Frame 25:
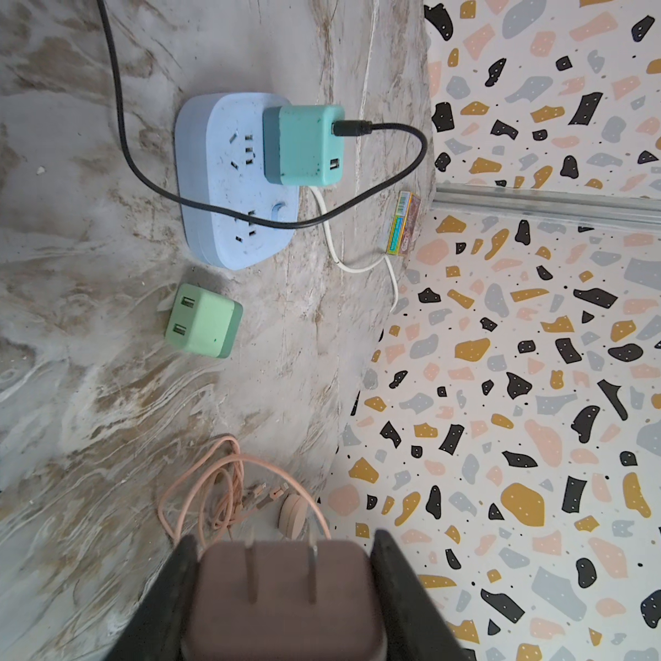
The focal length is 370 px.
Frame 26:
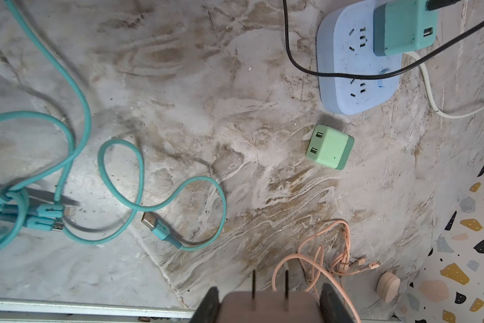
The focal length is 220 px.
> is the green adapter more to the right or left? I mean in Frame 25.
left
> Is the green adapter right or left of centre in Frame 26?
right
